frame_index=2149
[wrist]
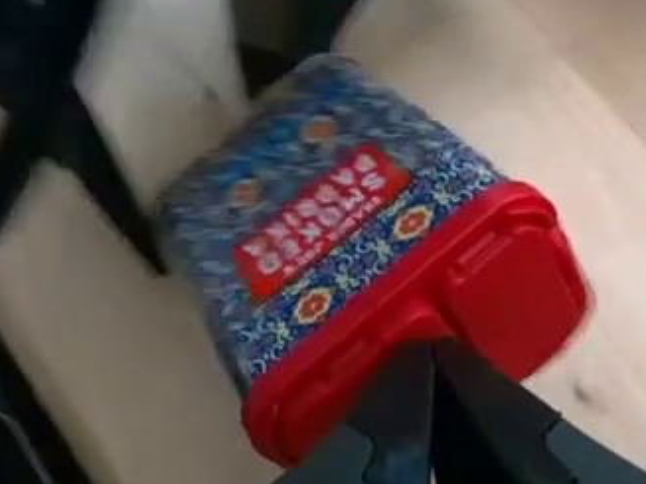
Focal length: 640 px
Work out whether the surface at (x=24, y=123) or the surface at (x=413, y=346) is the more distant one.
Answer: surface at (x=24, y=123)
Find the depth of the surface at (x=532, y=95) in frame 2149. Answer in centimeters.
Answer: 20.1
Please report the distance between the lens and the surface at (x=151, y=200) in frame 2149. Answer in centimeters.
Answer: 21.1
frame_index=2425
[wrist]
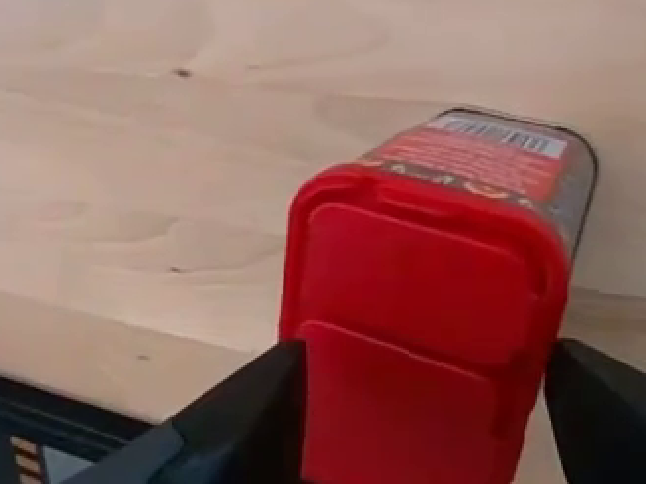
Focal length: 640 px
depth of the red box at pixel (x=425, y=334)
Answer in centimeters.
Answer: 10.5
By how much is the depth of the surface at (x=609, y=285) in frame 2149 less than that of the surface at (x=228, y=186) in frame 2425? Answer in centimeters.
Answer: 3.3
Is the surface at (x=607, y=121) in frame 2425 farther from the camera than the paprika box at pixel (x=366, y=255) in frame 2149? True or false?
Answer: true
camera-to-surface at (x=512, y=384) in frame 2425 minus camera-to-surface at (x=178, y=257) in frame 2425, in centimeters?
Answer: -13.6
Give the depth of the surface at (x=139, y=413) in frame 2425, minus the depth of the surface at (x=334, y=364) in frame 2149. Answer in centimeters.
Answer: 17.4
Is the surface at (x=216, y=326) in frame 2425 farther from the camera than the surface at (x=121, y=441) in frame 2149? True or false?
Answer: true
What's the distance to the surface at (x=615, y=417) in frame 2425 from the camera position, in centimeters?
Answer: 7.8
